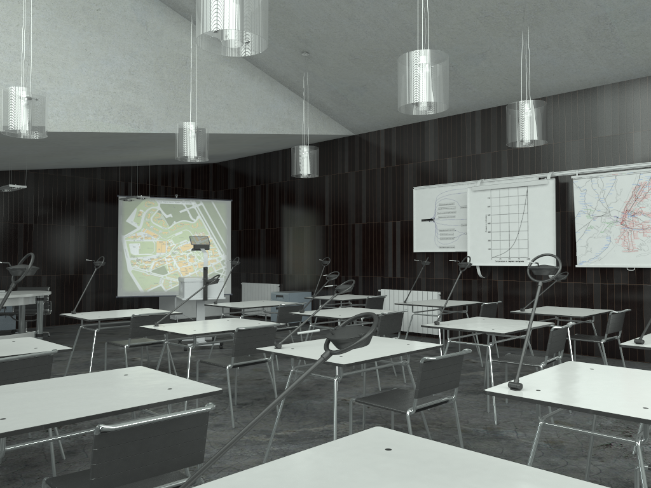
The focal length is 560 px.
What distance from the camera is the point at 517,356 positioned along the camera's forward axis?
441 centimetres

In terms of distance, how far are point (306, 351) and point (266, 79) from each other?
19.1 feet

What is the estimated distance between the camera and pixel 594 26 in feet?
19.2

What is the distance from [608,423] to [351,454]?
3.27 m

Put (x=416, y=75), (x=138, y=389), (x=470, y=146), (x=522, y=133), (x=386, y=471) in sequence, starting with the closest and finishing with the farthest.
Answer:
(x=386, y=471) → (x=138, y=389) → (x=416, y=75) → (x=522, y=133) → (x=470, y=146)

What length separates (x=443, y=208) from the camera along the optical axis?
8166 millimetres

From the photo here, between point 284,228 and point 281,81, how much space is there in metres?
3.14

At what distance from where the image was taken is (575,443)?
3.61 metres

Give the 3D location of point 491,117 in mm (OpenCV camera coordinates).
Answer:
(2287, -1745, 7757)

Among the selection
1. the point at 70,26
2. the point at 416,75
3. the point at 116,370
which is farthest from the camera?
the point at 70,26

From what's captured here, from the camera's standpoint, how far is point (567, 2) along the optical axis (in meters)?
5.62

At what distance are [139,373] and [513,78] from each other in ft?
20.0

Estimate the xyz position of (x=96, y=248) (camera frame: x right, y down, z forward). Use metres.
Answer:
(-4.19, 0.08, 10.30)

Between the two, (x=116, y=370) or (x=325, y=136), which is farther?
(x=325, y=136)

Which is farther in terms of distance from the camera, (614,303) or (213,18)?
(614,303)

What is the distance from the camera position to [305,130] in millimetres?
8619

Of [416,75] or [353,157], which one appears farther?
[353,157]

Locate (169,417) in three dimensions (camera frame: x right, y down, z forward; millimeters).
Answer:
(-479, 531, 1729)

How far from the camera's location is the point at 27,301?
6.92 metres

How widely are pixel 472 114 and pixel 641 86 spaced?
215cm

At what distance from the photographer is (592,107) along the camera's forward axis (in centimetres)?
684

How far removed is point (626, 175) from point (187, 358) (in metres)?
5.46

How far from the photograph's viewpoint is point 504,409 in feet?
14.4
